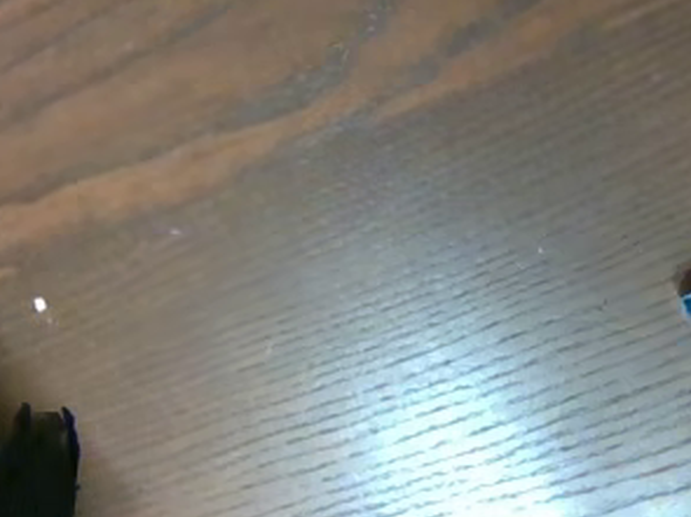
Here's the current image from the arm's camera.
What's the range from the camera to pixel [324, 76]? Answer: 23.7 cm
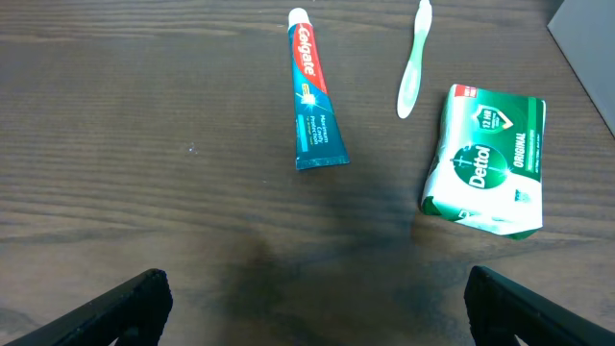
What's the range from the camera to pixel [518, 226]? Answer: 15.4 cm
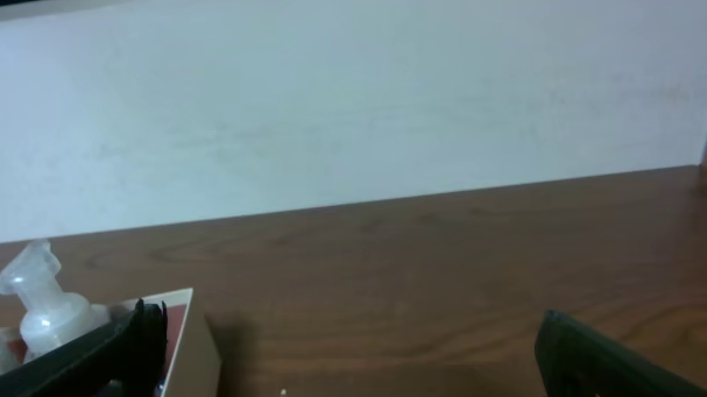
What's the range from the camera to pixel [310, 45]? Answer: 53.1 cm
